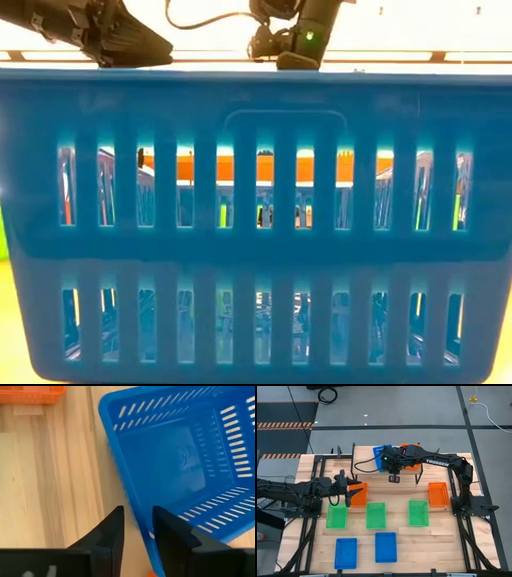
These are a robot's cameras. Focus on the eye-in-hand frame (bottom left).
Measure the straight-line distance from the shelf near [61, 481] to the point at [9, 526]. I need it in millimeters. It comes to 102 mm.
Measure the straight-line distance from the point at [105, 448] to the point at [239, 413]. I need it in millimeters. It comes to 220 mm.
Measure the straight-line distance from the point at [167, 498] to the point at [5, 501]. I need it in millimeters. It comes to 253 mm.
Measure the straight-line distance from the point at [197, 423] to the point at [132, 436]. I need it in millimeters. It comes to 119 mm.
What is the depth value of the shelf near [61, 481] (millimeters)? I'd estimate 281 mm.
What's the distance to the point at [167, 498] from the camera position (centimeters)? The camera is 28.6 cm from the point at [167, 498].
